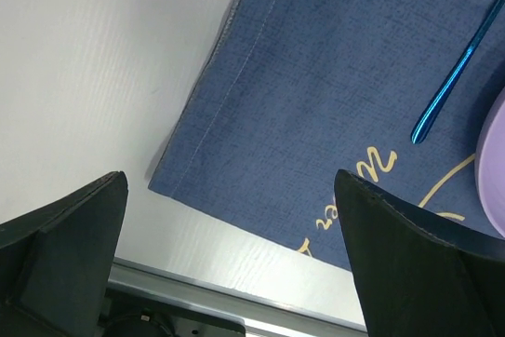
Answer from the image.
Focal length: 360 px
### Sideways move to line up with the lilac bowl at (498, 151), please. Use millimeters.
Right 199mm.

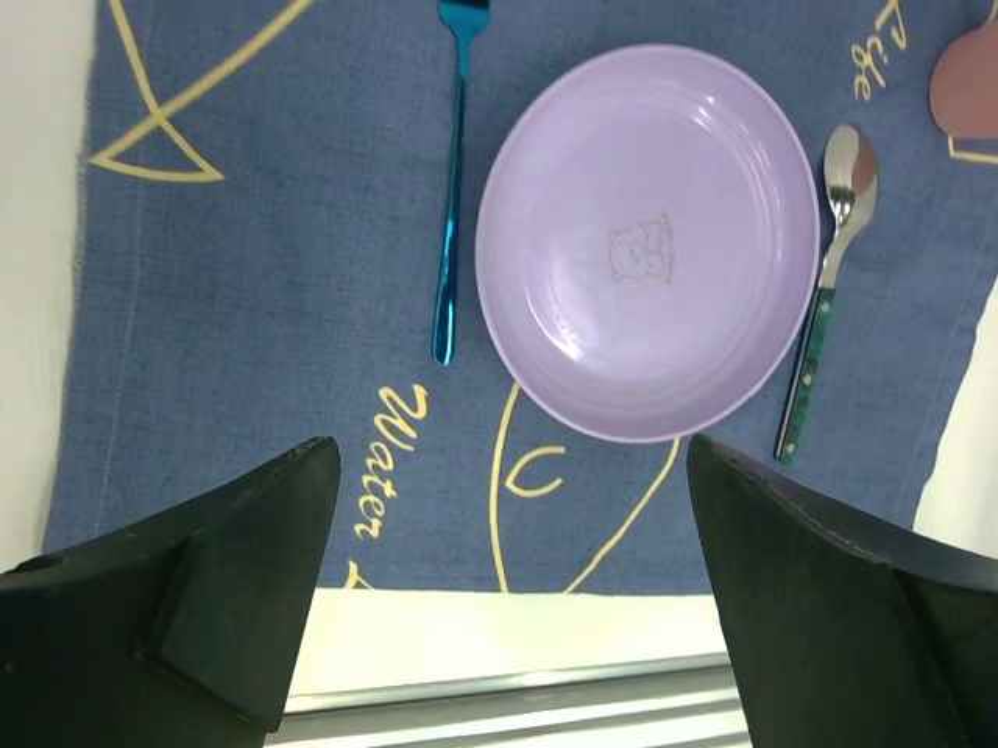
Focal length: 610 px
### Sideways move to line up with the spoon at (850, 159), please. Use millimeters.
Right 202mm.

